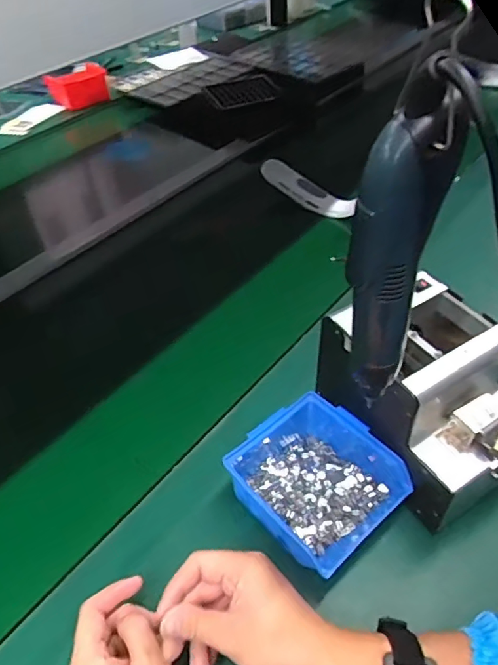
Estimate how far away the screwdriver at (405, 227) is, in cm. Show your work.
Edges: (444, 93), (358, 384)
Actual span across the view ≈ 16.3 cm
Span in the image = √((444 − 358)² + (384 − 93)²) = 303 px
Focal length ≈ 520 px
Distance = focal length × actual span / span in the image = 520 × 16.3 / 303 = 28.0 cm
